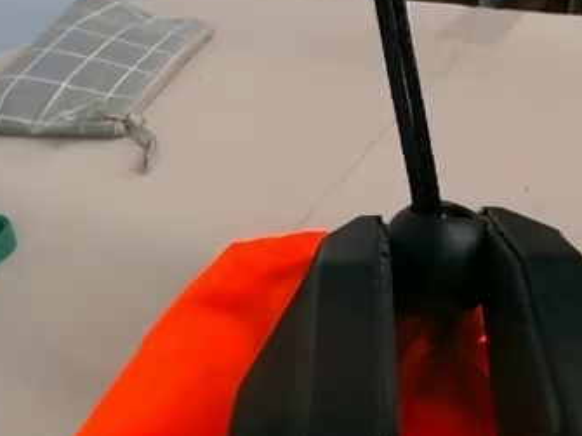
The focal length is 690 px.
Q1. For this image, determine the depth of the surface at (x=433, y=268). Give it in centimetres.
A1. It's roughly 9.2 cm from the lens.

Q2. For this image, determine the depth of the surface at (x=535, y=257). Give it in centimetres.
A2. It's roughly 7.9 cm from the lens.

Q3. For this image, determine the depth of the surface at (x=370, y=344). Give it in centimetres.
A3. It's roughly 6.7 cm from the lens.

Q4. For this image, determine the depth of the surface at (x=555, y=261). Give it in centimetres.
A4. It's roughly 7.8 cm from the lens.

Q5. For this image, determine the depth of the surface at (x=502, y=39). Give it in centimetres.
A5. It's roughly 58.0 cm from the lens.

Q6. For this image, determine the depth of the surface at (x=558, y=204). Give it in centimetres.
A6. It's roughly 36.4 cm from the lens.

